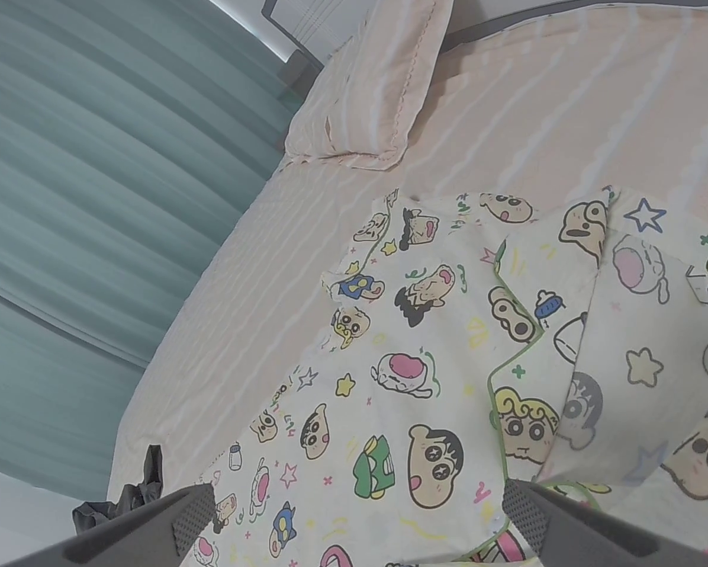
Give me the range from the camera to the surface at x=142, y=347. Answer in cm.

147.5 cm

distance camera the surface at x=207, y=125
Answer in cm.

132.8 cm

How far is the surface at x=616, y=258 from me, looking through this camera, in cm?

16.4 cm

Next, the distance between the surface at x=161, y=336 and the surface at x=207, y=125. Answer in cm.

112.0 cm

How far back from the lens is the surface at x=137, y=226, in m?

1.308 m

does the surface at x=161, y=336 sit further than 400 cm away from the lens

no

